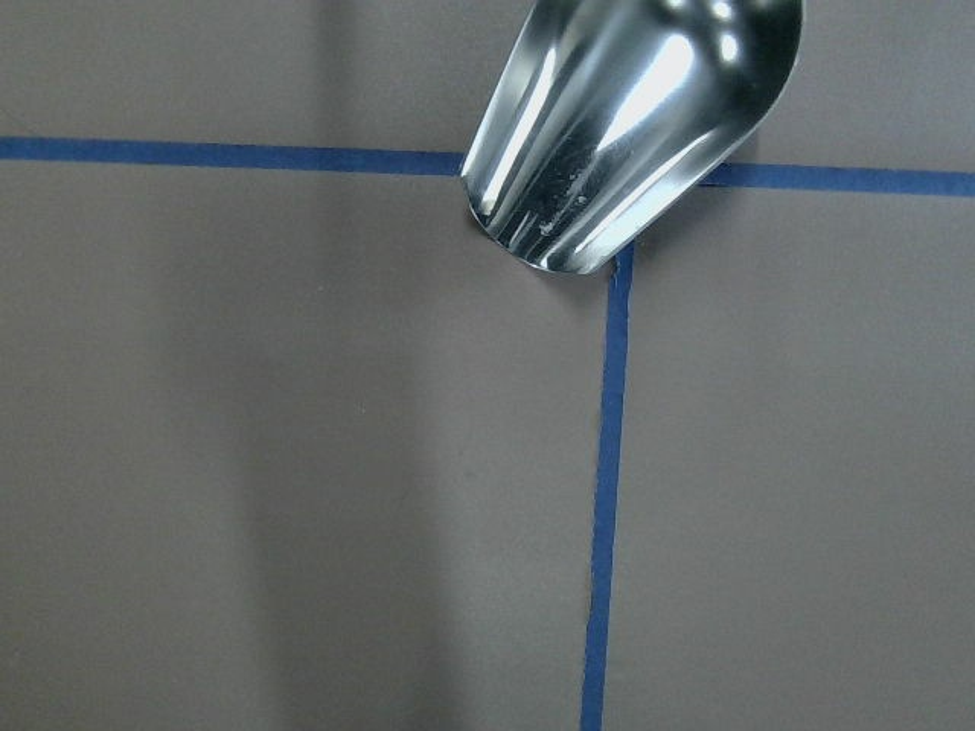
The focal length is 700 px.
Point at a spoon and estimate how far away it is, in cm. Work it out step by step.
Position in the image: (543, 171)
Endpoints: (508, 63), (723, 157)
Size in the image = √((723 - 508)² + (157 - 63)²) = 235 px
Actual size ≈ 9.1 cm
Depth = focal length · actual size / size in the image = 700 · 9.1 / 235 = 27.1 cm
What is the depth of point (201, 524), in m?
0.330
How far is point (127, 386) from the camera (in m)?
0.323
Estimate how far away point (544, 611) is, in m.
0.330
